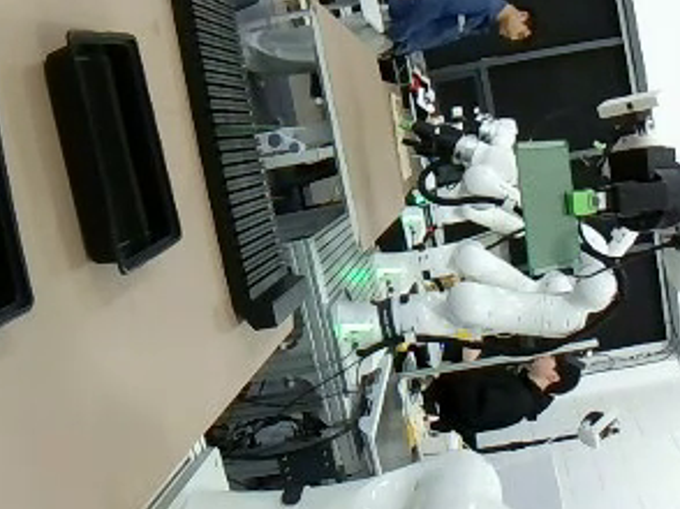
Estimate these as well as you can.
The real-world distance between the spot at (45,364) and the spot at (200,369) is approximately 29.1 cm.
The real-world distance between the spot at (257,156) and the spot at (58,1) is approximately 46.6 cm.
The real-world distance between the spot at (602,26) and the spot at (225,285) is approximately 448.9 cm.
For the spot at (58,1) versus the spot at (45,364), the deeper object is the spot at (58,1).
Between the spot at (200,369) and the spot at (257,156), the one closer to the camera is the spot at (200,369).
